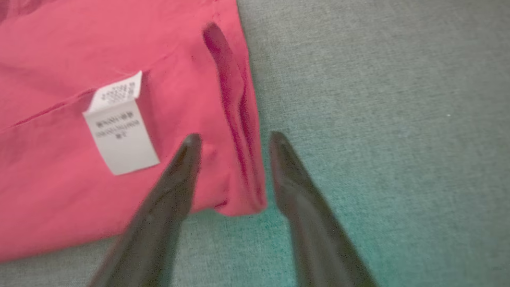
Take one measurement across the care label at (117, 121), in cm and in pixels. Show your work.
Real size: about 5.0 cm
Edges: (110, 84), (127, 172)
Apparent size = sqrt((127 - 110)^2 + (172 - 84)^2) = 90 px
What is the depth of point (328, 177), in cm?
12.8
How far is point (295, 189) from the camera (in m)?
0.078
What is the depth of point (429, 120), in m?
0.128
